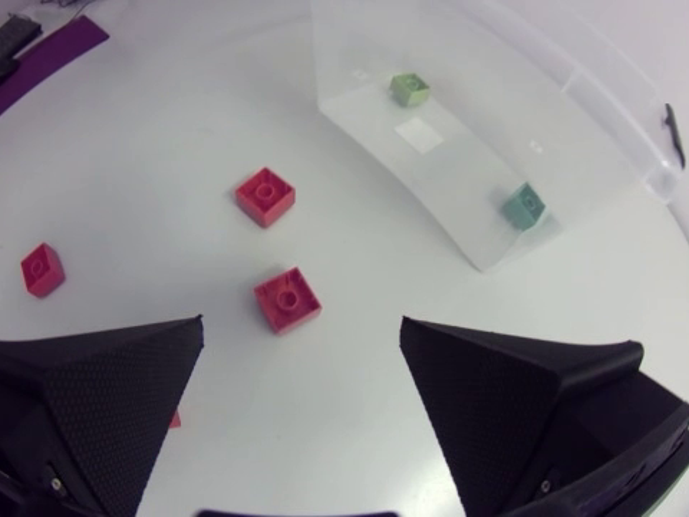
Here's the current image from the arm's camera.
Query: Before I do anything, I need to know how wide the red square duplo brick near 287,302 is. Reply in plain English.
Result: Probably around 3.2 cm.
Query: Tell me how far it is between the red square duplo brick near 287,302 and the green brick near 409,88. Reply in plain English.
Result: About 25.4 cm, straight-line.
